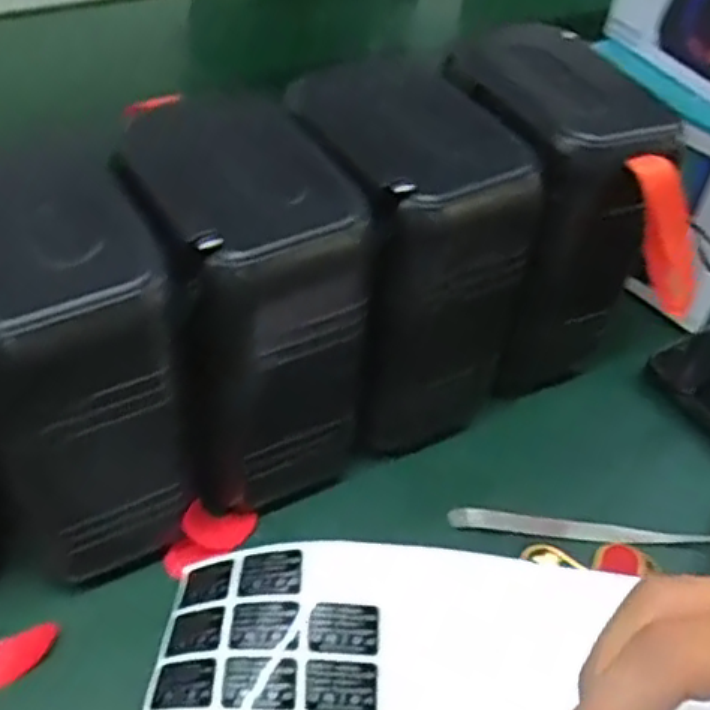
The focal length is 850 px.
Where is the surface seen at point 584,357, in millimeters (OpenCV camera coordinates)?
(122, 1, 459)

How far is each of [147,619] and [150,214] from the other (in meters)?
0.17

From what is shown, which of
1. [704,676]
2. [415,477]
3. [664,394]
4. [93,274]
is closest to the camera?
[704,676]

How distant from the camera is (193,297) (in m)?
0.29

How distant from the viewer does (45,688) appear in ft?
1.08

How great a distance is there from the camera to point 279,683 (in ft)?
1.04

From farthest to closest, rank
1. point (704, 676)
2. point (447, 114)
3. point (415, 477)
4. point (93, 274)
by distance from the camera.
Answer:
1. point (415, 477)
2. point (447, 114)
3. point (93, 274)
4. point (704, 676)

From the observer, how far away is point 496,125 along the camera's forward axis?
1.184 feet

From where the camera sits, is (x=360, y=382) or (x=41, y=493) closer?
(x=41, y=493)

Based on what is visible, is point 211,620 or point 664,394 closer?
point 211,620

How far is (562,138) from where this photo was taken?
1.191ft

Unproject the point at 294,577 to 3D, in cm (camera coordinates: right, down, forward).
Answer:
(-2.4, 8.9, 33.8)

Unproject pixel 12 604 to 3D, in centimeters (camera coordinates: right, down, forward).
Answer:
(-14.1, 10.3, 34.4)

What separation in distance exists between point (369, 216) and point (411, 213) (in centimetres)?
1.8

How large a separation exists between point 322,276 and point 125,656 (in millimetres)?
176

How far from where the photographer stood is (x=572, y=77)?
0.40m

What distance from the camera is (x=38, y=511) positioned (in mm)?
326

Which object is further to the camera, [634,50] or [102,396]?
[634,50]

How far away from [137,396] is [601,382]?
275 mm

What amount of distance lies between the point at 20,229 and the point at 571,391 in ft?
0.98

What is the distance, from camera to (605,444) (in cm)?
45.5

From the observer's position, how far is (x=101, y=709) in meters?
0.33

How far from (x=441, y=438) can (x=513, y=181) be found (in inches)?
5.67
